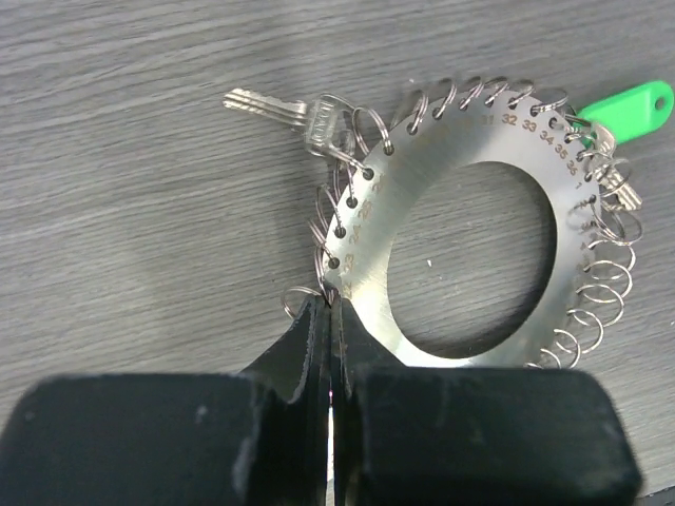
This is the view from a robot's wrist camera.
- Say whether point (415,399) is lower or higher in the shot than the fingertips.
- lower
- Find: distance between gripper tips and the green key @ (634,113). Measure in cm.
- 16.0 cm
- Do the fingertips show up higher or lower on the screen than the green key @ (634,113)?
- lower
